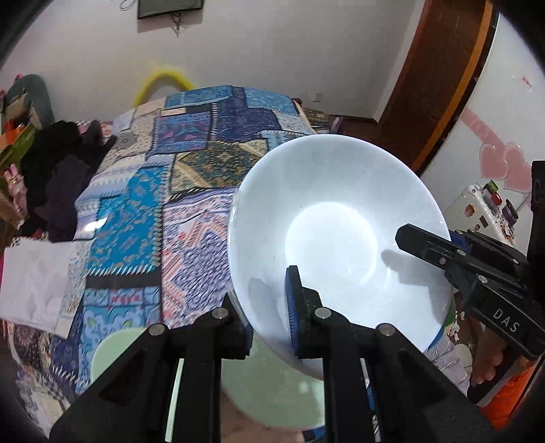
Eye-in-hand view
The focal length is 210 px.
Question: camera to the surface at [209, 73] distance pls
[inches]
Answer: 44.0 inches

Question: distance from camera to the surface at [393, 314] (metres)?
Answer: 0.120 metres

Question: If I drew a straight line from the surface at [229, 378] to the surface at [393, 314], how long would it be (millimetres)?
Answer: 185 millimetres

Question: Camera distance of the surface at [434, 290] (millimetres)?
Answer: 110 millimetres

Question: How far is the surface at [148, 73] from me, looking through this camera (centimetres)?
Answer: 91.5 centimetres

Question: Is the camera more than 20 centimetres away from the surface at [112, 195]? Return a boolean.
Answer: True

